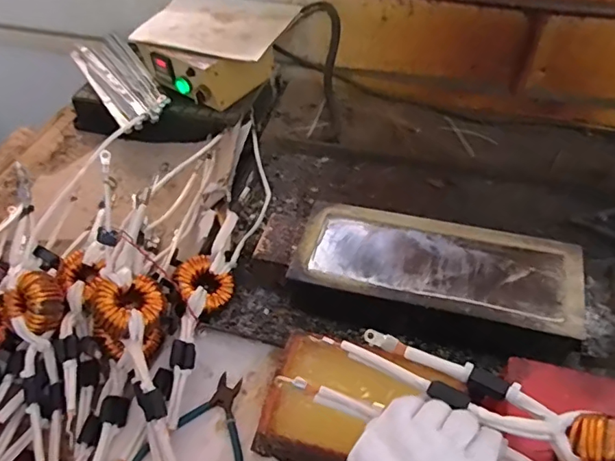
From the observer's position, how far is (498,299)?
579 millimetres

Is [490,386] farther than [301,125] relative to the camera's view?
No

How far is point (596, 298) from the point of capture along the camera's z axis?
0.600m

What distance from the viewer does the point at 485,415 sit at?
0.393 meters

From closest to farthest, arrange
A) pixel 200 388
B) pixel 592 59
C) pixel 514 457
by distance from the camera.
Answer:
pixel 514 457
pixel 200 388
pixel 592 59

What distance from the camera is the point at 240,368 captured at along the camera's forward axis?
0.631m

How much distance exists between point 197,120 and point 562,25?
25.53 inches

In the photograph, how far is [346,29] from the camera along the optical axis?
3.276ft

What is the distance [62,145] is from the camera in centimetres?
100.5

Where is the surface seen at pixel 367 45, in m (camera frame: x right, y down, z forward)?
(0.114, -0.351, 1.008)

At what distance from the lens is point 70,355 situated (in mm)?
615

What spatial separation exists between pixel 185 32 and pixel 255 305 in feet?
1.744

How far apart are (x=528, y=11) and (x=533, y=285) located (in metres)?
0.520

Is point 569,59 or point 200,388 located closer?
point 200,388

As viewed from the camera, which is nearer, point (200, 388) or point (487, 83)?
point (200, 388)

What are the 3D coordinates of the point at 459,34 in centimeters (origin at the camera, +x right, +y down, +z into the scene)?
(27.1, -34.7, 93.9)

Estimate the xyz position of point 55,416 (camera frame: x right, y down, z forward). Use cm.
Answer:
(-29.9, 22.0, 59.8)

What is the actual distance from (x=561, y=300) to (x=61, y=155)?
888mm

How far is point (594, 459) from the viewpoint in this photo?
0.355m

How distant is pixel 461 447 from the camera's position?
1.144 feet

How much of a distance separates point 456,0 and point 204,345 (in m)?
0.713

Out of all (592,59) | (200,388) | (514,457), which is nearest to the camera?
(514,457)

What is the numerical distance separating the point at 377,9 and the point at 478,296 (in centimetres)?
61.0
